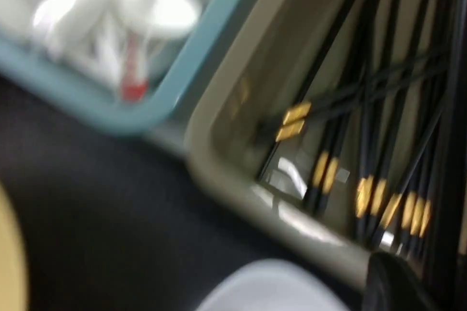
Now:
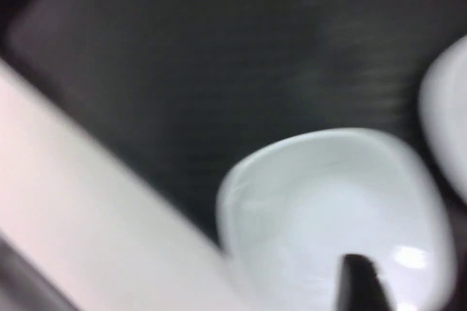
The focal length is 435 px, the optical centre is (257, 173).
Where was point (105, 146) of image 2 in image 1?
out of view
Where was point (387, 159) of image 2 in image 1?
out of view
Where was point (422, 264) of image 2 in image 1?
out of view
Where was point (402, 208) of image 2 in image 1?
out of view
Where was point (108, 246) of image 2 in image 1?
out of view
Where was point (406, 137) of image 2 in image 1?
out of view
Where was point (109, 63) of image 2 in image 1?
out of view
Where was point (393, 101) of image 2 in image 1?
out of view
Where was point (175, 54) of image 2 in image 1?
out of view
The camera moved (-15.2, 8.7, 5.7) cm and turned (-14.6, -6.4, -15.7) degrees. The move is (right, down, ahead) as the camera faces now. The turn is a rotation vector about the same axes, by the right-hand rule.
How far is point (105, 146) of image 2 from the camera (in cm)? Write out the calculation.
Same point in image 1: out of view, so can't triangulate
Depth ~ 30.9 cm
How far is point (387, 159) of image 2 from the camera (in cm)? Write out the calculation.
Same point in image 1: out of view, so can't triangulate
Depth ~ 28.4 cm
